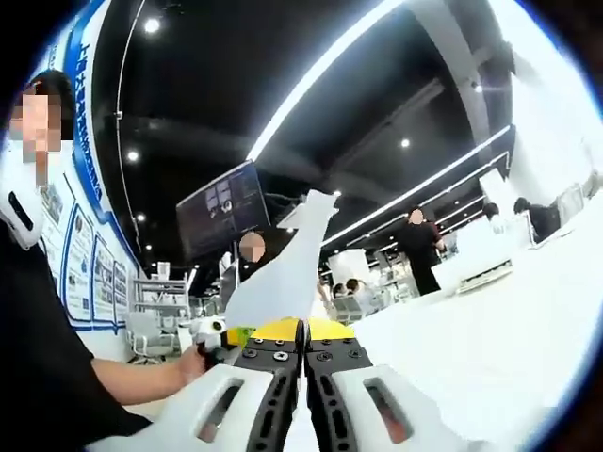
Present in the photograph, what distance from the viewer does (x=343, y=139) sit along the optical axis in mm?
2669

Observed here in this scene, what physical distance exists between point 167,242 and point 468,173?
25.543 ft

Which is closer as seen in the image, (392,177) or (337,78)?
(337,78)

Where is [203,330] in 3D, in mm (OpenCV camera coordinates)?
(-190, 196, 315)

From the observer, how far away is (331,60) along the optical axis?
119.2 centimetres

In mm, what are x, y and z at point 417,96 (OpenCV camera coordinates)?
(1656, -1899, 2006)

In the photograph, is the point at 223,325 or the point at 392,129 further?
the point at 392,129

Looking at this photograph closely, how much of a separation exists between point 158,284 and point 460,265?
17.340 ft

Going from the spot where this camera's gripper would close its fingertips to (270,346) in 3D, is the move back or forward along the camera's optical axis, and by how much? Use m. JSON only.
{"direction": "back", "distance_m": 0.050}

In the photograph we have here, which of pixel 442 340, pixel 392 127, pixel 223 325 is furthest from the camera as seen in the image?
pixel 392 127

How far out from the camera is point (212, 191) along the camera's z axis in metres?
0.97

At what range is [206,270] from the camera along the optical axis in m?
5.32

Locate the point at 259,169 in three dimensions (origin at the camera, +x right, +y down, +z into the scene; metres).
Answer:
(-0.650, -0.904, 2.898)

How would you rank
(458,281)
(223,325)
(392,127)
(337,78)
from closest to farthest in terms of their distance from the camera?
1. (223,325)
2. (458,281)
3. (337,78)
4. (392,127)

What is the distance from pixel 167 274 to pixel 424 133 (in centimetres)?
605.4

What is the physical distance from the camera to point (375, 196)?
4082mm

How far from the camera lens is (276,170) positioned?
298.8cm

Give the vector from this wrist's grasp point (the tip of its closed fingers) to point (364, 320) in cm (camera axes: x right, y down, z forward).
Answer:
(28.2, 37.9, 70.9)

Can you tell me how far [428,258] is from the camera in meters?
1.78

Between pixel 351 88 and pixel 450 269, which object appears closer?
pixel 450 269

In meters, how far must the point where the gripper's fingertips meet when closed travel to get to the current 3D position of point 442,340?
0.31

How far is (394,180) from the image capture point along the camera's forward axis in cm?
367.5

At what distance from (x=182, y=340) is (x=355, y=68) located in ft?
11.29

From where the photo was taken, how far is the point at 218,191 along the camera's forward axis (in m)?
0.95

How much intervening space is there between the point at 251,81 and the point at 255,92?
162 mm

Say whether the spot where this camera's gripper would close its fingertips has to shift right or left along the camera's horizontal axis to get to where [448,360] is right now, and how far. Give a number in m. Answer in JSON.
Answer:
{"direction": "right", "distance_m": 0.192}

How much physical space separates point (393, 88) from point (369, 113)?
0.52 meters
